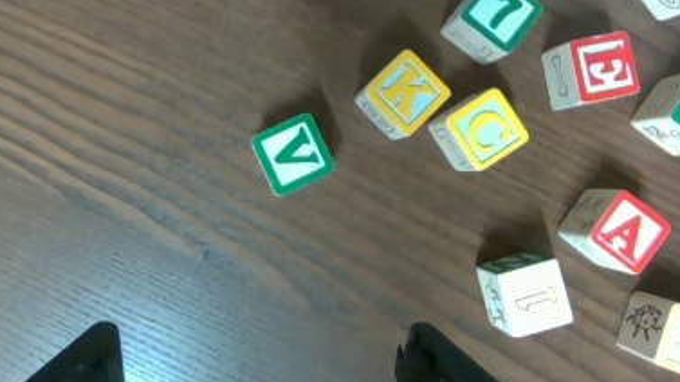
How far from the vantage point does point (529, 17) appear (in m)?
0.28

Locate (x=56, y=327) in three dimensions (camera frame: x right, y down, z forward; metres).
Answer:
(-0.143, 0.069, 0.283)

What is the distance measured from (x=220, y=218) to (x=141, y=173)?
0.153ft

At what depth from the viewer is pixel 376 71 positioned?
0.999 feet

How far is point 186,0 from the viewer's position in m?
0.29

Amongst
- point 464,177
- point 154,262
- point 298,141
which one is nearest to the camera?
point 298,141

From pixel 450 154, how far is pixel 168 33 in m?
0.15

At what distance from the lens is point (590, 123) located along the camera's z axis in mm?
321

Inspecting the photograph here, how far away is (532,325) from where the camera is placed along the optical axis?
0.939 ft

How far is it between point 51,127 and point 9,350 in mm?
115

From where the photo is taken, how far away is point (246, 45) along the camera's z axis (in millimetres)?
294

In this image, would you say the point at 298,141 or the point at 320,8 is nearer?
the point at 298,141

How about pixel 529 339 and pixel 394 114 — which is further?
pixel 529 339

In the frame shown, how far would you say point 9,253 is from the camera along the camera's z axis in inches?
10.97

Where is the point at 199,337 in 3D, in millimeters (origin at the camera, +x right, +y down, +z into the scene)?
(-71, 74, 294)

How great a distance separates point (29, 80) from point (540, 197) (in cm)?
26.9

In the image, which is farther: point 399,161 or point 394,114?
point 399,161

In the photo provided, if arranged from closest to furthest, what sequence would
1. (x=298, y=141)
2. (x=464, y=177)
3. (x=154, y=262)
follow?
1. (x=298, y=141)
2. (x=154, y=262)
3. (x=464, y=177)

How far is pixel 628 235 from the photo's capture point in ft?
0.96

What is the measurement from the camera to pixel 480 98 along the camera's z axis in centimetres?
28.0

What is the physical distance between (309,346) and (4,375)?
15.4 centimetres

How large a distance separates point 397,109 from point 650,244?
13.2 centimetres

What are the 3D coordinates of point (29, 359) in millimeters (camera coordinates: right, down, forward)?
(-156, 85, 281)
